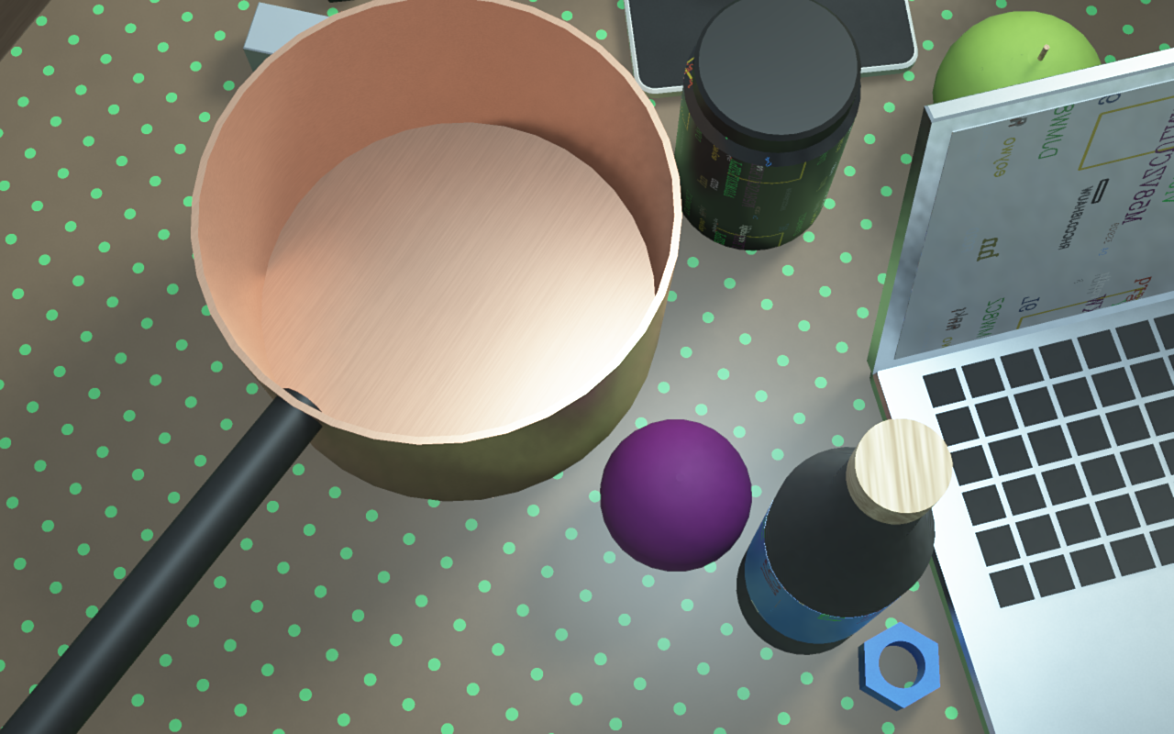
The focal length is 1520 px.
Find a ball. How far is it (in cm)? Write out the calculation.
Pixel: (675, 495)
Opposite edges: (675, 419), (675, 571)
Apparent size = 571 - 419 = 152 px
Actual size ≈ 6.5 cm
Distance = focal length * actual size / apparent size = 1520 * 6.5 / 152 = 65.0 cm
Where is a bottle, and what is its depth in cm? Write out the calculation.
Pixel: (844, 538)
Opposite edges: (794, 469), (898, 597)
Apparent size = sqrt((898 - 794)^2 + (597 - 469)^2) = 165 px
Actual size ≈ 5.8 cm
Distance = focal length * actual size / apparent size = 1520 * 5.8 / 165 = 53.4 cm
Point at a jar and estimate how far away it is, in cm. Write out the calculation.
Pixel: (765, 120)
Opposite edges: (680, 113), (848, 134)
Apparent size = sqrt((848 - 680)^2 + (134 - 113)^2) = 169 px
Actual size ≈ 7.2 cm
Distance = focal length * actual size / apparent size = 1520 * 7.2 / 169 = 64.8 cm
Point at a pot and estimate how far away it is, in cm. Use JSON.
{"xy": [411, 278], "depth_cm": 72.8}
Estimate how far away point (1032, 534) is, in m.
0.681
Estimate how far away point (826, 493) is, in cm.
51.8
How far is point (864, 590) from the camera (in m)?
0.536
